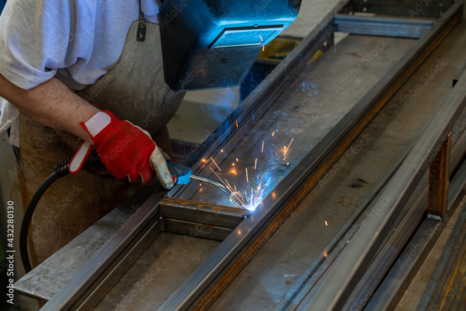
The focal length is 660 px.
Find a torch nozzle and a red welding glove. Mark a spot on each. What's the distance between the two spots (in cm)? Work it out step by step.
Torch nozzle: at (220, 186), depth ≈ 181.1 cm
Red welding glove: at (123, 150), depth ≈ 172.7 cm
Difference across the image ≈ 27.2 cm
Depth difference = 181.1 − 172.7 = 8.4 cm
Distance = √(difference across the image² + depth difference²) = √(27.2² + 8.4²) = 28.5 cm
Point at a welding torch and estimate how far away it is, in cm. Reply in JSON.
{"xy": [189, 176], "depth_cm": 175.7}
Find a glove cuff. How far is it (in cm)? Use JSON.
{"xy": [100, 126], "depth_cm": 174.7}
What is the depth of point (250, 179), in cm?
189.1
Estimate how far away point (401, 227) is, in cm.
170.0
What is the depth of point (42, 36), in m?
1.606
